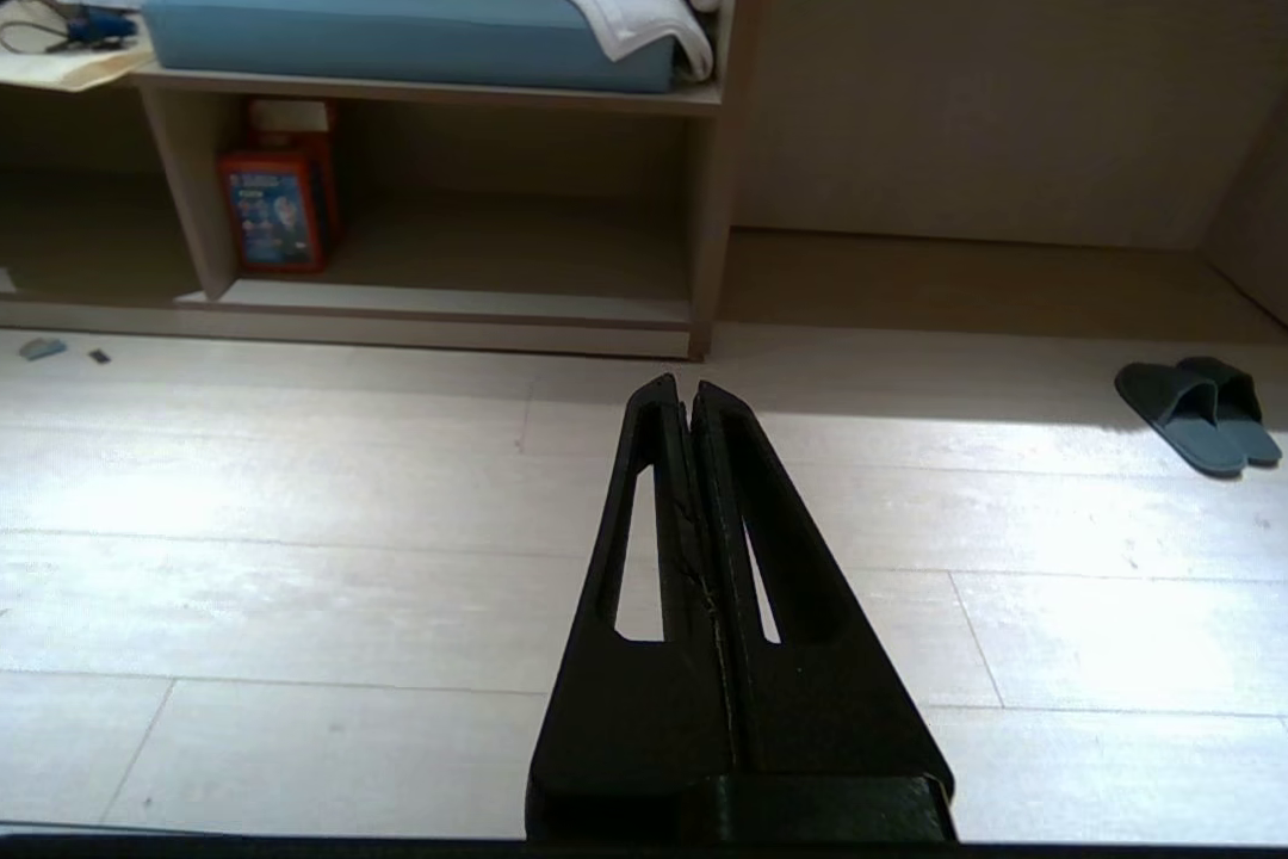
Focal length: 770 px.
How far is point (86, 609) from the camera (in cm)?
86.8
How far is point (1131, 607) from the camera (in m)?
0.962
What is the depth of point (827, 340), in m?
1.393
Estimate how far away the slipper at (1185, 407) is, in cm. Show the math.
True size ≈ 23.0 cm
Edges: (1141, 363), (1244, 466)
Apparent size = √((1244 - 1141)² + (466 - 363)²) = 146 px
Depth = focal length × true size / apparent size = 770 × 23.0 / 146 = 121.3 cm
